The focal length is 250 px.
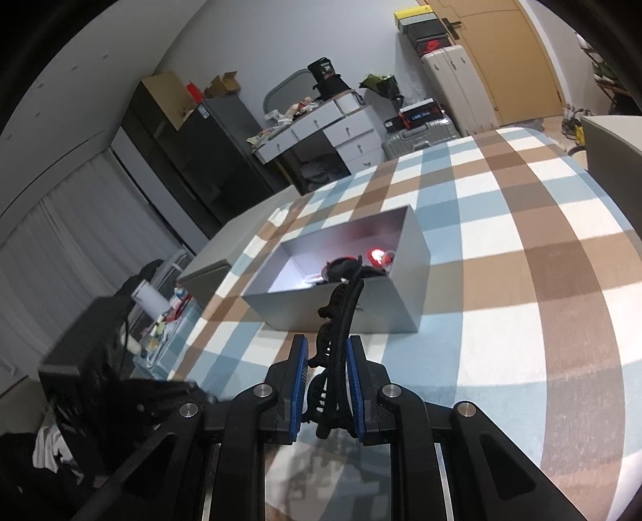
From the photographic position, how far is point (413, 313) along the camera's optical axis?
18.1 centimetres

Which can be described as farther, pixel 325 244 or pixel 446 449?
pixel 325 244

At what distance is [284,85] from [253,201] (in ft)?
3.710

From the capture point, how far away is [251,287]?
0.277 m

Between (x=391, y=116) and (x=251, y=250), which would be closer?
(x=251, y=250)

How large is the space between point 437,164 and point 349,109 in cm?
136.6

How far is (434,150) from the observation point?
18.06 inches

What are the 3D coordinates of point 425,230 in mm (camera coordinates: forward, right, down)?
(279, 118, -58)

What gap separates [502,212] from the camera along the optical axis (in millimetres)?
220

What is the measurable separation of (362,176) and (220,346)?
0.493m

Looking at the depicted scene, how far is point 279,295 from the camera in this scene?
0.227 meters

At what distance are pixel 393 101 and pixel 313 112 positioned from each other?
0.624 meters

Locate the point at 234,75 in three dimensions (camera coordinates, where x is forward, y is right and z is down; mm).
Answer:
(1649, -901, -1960)

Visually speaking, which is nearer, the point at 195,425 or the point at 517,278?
the point at 195,425

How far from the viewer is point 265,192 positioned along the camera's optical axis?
2.040 meters

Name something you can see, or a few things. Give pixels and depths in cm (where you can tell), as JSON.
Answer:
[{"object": "open silver box", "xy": [401, 304], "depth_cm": 17.0}, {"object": "grey lid", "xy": [212, 256]}, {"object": "checked tablecloth", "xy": [521, 280], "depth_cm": 15.6}]

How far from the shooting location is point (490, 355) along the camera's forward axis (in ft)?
0.447

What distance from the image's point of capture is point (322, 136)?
6.327 ft
